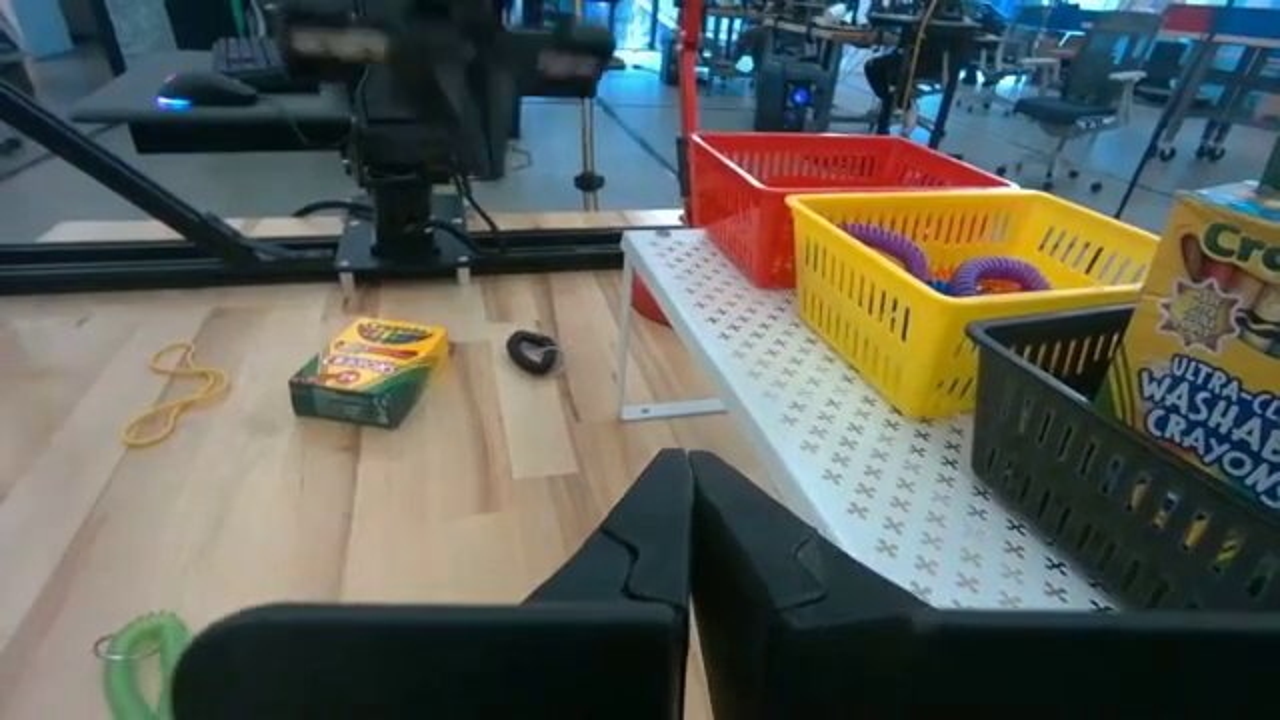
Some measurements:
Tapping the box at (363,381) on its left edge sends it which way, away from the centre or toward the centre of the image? Toward the centre.
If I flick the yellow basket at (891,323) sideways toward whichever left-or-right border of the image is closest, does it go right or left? Right.
